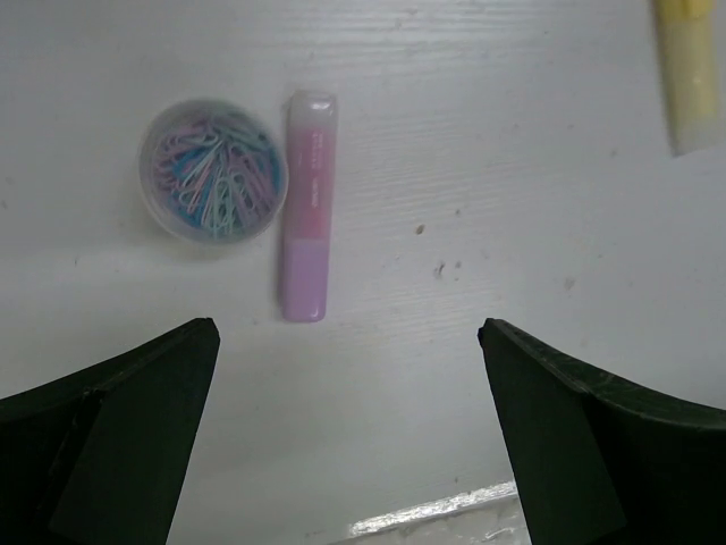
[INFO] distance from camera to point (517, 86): 0.242 m
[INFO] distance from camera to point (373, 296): 0.258 m
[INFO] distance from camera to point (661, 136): 0.268 m
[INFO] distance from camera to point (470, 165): 0.248 m
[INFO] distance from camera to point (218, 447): 0.263 m
